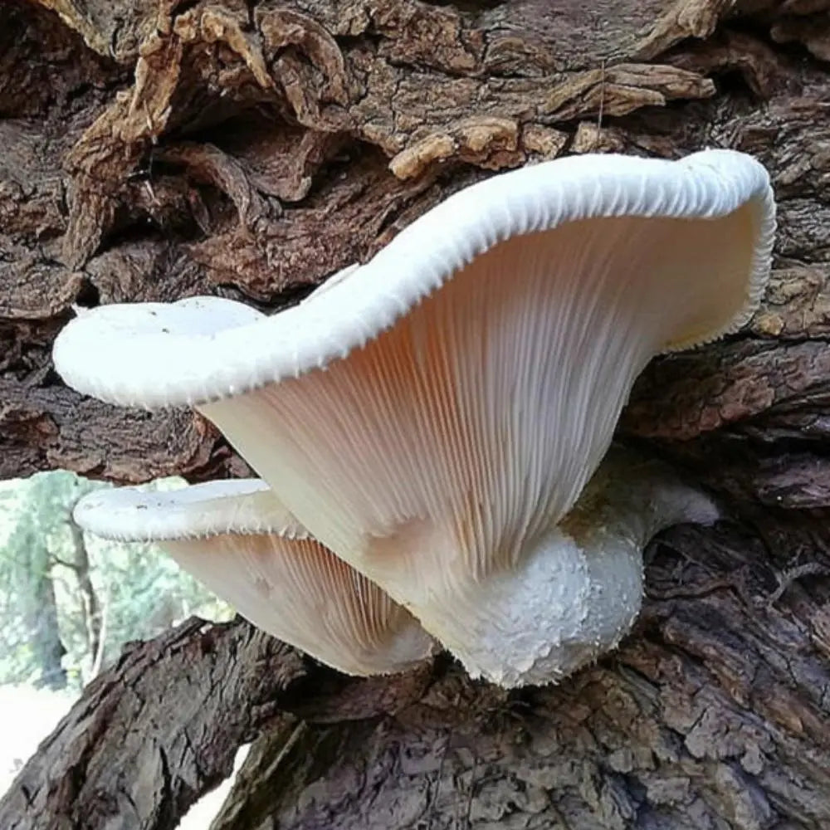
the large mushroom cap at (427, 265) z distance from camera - 0.263 m
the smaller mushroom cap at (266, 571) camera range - 0.374 m
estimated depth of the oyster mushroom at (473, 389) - 0.302 m
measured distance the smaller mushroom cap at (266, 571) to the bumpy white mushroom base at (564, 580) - 0.077 m
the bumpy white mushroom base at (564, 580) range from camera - 0.342 m
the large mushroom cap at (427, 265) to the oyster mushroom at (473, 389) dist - 0.045 m
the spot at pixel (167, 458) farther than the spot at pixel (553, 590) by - 0.108 m
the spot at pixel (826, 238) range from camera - 0.363 m
